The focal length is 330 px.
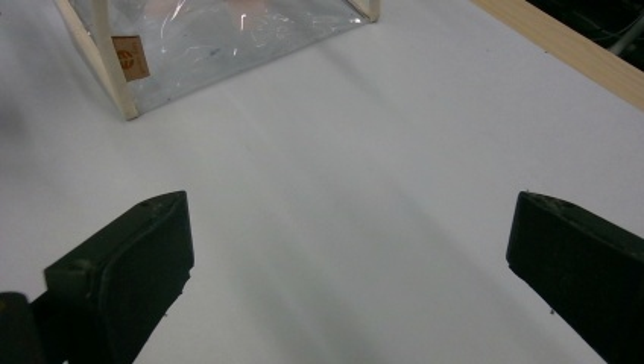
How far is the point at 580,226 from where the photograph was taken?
0.072 meters

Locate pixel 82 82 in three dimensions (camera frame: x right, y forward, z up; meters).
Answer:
(-0.193, 0.266, 0.081)

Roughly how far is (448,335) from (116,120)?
27.3 cm

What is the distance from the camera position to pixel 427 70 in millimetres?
298

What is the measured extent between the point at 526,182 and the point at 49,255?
321 millimetres

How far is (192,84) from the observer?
272 millimetres

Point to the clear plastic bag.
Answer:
[205,37]

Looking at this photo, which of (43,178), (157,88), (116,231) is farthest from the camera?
(157,88)

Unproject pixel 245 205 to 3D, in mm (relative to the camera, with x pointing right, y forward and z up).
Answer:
(-50, 221, -15)

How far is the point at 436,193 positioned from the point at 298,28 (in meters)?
0.206

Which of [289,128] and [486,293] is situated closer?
[486,293]

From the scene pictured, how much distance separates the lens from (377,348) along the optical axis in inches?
7.20

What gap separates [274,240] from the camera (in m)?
0.210

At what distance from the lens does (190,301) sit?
0.189m

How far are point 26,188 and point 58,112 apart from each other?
66 mm

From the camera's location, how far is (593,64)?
0.347m

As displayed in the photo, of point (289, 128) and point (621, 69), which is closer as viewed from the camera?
point (289, 128)

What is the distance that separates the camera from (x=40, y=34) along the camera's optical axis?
0.289 m
